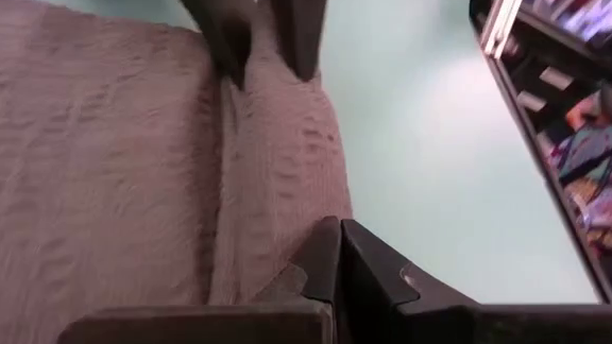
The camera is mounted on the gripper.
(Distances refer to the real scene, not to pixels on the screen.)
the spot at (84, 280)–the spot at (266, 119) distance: 7.8cm
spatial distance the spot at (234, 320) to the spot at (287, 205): 7.2cm
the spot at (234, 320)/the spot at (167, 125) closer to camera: the spot at (234, 320)
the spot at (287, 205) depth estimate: 10.7cm
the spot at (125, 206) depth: 12.0cm
